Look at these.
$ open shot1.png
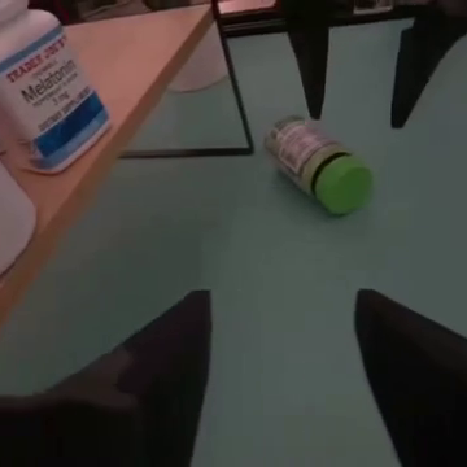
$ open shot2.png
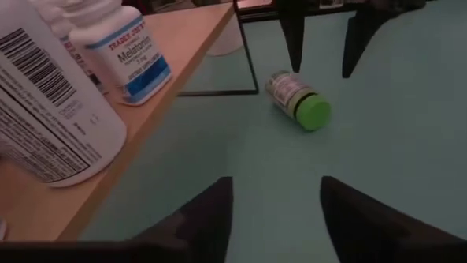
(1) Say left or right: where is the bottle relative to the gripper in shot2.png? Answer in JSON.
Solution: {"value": "left"}
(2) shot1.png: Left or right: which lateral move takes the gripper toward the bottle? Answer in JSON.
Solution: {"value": "left"}
